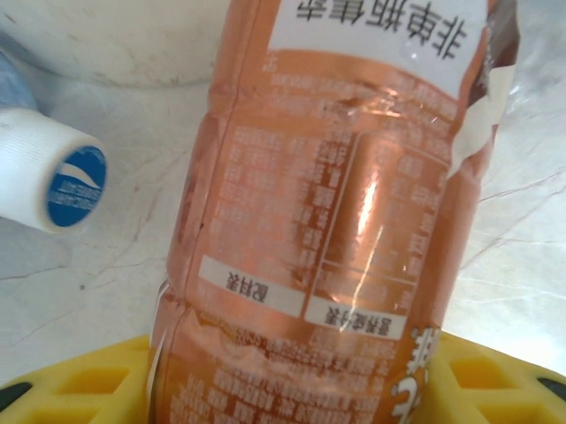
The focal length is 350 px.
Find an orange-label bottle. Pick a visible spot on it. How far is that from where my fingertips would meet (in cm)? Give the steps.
Where the fingertips would meet: at (280, 344), depth ≈ 9.3 cm
Orange-label bottle: at (345, 143), depth ≈ 5.4 cm
Ahead = object depth − fingertip depth = 5.4 − 9.3 = -3.9 cm
Right of the fingertips ≈ 1.0 cm
Down from the fingertips ≈ -4.6 cm
Straight-line distance = √(ahead² + right² + down²) = √((-3.9)² + 1.0² + (-4.6)²) = 6.1 cm
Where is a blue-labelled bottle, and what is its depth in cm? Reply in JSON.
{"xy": [51, 163], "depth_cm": 8.6}
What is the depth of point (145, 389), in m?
0.062
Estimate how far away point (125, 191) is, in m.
0.130
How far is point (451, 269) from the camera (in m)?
0.062
